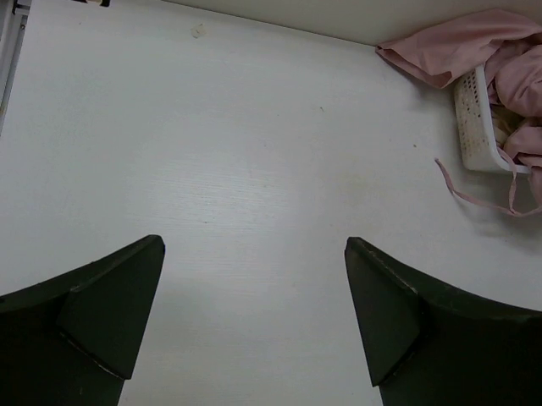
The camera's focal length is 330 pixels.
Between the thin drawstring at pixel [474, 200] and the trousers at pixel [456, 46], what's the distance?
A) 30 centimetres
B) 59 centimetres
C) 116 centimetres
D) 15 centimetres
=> A
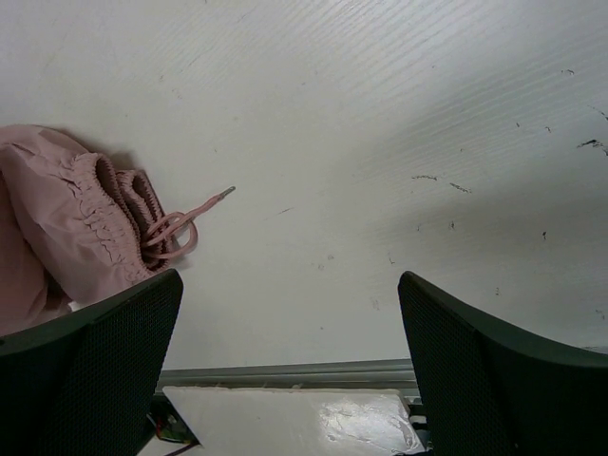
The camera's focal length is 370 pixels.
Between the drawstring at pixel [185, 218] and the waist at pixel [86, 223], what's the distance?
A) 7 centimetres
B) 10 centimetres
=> B
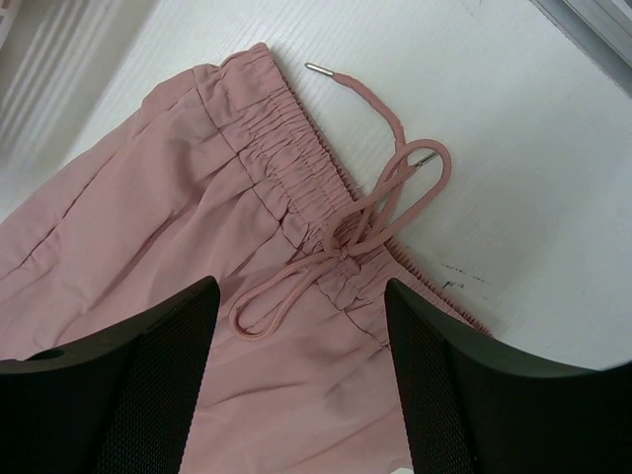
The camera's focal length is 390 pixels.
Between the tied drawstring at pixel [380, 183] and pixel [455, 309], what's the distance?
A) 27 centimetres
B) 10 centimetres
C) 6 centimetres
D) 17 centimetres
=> B
